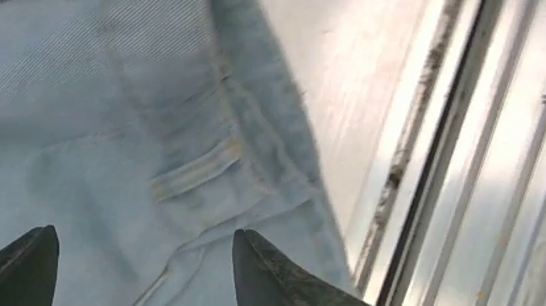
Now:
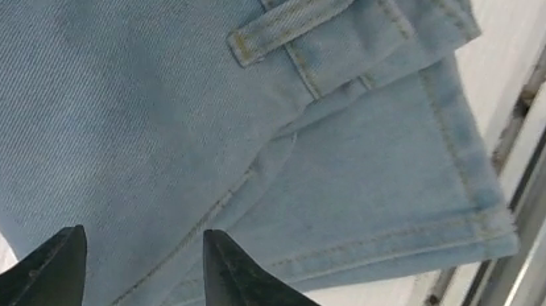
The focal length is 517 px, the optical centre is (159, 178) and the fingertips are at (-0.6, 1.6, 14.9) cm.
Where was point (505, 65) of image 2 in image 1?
[374, 156]
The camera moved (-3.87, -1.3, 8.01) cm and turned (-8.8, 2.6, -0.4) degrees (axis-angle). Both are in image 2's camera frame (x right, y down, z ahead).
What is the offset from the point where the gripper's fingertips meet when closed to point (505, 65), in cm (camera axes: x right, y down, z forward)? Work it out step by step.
In image 1: (374, 156)
Lens distortion: small
With the camera's turn undone = (374, 156) rotated by (8.8, -2.6, 0.4) degrees = (351, 78)
Disparity in x = 351 - 505 = -154 px
Pixels from centre = 351 - 159 = 192 px
Depth = (focal length * move right - pixels from centre * move ahead) / disparity = (517 * (-3.87) - 192 * 8.01) / (-154) = (-2000.79 - 1537.92) / (-154) = -3538.71 / (-154) = 23.0 cm
Right of the camera ≈ 15.7 cm
Down from the camera ≈ -5.1 cm
Offset = (right, down, depth) - fingertips = (15.7, -5.1, 23.0) - (-0.6, 1.6, 14.9) = (16.3, -6.7, 8.1) cm
Would closing now pinch that exact spot? no
